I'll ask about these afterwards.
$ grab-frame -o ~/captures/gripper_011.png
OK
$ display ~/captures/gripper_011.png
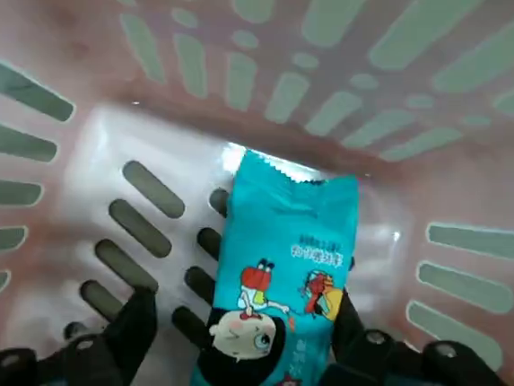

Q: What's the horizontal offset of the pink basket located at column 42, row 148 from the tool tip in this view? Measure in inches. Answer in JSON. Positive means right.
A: {"right_in": -2.9}
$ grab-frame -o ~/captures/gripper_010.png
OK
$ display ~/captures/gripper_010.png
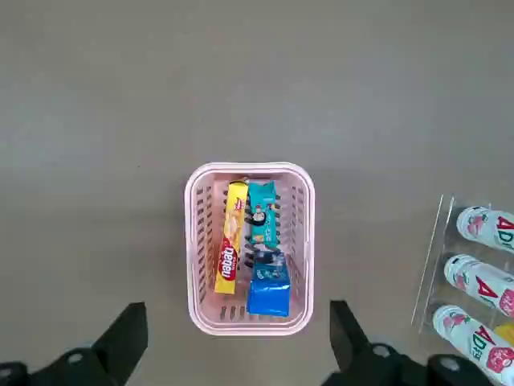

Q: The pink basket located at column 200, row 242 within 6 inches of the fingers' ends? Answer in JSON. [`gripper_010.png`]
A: {"value": false}
